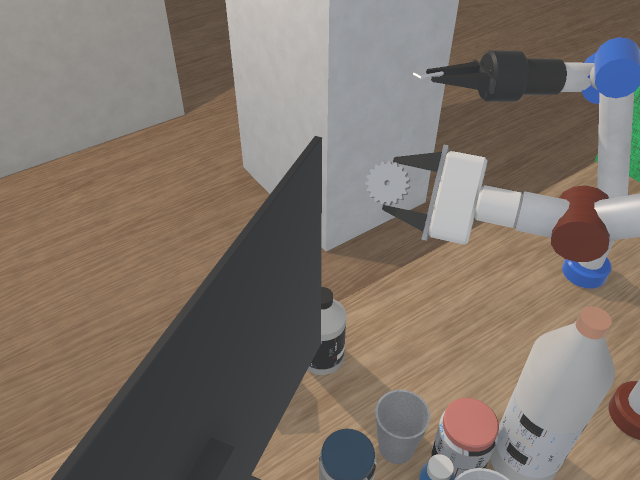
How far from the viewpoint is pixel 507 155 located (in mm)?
2492

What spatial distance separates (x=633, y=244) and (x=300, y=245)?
777mm

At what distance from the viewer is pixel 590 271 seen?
102.7 cm

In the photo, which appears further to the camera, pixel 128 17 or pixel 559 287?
pixel 128 17

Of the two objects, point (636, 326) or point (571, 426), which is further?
point (636, 326)

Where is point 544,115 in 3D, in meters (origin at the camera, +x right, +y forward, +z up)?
(1.006, 2.705, 0.558)

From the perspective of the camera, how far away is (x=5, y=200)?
7.486 feet

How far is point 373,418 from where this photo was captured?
0.869 metres

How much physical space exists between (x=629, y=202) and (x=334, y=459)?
44.0 centimetres

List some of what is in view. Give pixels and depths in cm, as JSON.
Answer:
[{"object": "bottle", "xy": [555, 398], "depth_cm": 64.7}, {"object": "jar", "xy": [347, 456], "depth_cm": 71.6}]

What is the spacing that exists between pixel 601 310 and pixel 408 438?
11.14 inches

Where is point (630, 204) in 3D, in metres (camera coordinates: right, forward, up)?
(0.333, 0.648, 0.038)

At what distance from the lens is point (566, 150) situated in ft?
8.261

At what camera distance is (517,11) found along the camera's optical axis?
347.3cm

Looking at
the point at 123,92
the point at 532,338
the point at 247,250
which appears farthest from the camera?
the point at 123,92

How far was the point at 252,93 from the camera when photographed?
2.066 meters

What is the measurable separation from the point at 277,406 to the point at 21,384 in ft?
4.215

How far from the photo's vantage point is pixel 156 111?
8.537 feet
